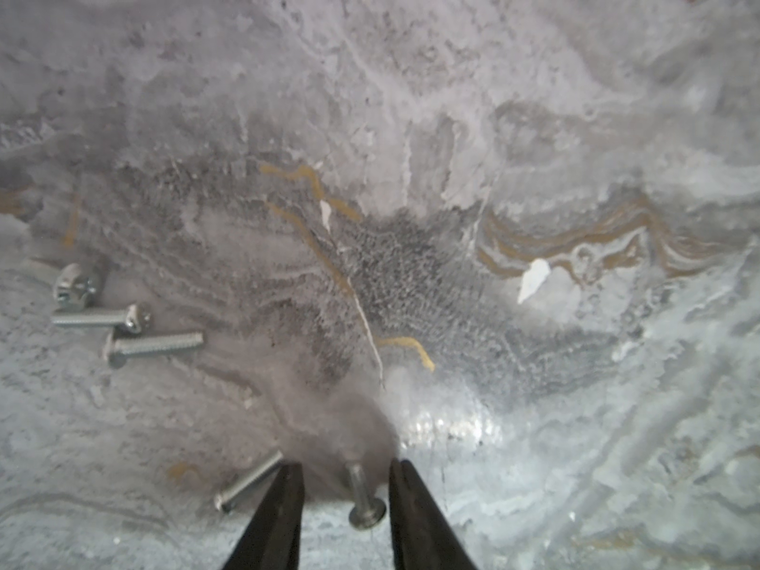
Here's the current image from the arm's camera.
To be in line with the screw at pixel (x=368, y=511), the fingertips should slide 7 mm to the right.
